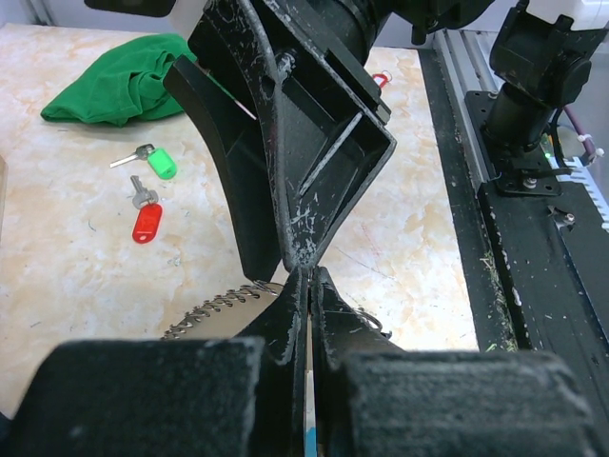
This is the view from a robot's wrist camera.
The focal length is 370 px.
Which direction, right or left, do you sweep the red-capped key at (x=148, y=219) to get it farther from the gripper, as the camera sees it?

left

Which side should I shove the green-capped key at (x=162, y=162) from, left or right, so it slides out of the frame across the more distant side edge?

left

